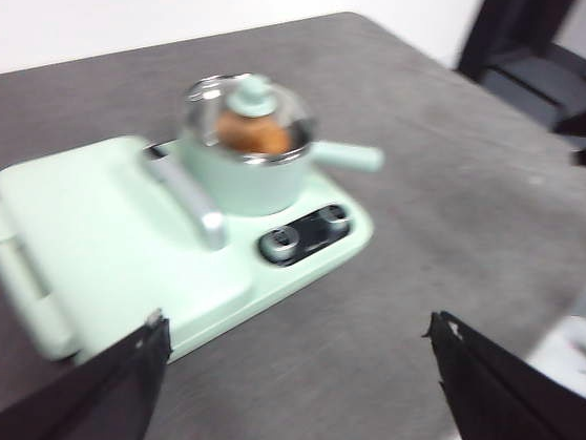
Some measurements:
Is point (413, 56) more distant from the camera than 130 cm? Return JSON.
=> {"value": false}
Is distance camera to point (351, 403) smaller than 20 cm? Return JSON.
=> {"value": false}
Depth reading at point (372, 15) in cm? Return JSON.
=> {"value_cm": 126.5}
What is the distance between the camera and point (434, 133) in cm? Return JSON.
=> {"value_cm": 84.9}
